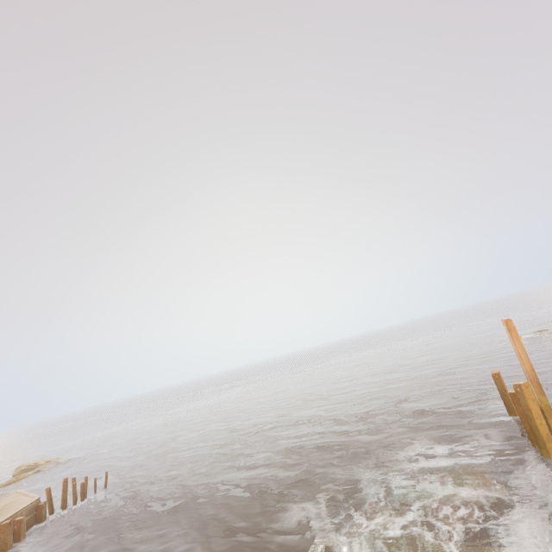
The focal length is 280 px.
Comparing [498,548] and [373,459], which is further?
[373,459]

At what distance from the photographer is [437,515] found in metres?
9.53

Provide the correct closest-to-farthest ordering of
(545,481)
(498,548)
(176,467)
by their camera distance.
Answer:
(498,548)
(545,481)
(176,467)

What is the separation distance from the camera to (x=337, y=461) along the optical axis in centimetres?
1714

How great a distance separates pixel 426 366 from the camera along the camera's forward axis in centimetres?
4094

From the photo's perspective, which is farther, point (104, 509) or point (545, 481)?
point (104, 509)

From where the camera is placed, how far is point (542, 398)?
11188 mm

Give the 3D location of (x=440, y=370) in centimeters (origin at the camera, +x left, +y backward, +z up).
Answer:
(-2108, -3541, -1212)

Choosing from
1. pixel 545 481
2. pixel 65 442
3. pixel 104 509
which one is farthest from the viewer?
pixel 65 442

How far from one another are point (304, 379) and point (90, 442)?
154ft

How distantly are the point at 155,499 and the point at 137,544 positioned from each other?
213 inches

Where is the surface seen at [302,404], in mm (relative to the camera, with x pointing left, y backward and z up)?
(-3598, -37750, -17518)

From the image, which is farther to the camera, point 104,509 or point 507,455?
point 104,509

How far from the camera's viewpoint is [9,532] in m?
15.0

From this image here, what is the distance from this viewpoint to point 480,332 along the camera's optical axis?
64.6m

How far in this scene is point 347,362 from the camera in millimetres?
79000

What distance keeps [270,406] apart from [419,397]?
76.5 ft

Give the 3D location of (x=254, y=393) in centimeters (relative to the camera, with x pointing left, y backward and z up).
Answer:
(516, -6481, -2765)

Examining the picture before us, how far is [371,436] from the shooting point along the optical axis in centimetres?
1969

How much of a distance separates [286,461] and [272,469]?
121 cm

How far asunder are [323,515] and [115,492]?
19618 millimetres

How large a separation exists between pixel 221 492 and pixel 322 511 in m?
7.85

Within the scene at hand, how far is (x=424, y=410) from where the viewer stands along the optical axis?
22.0 m
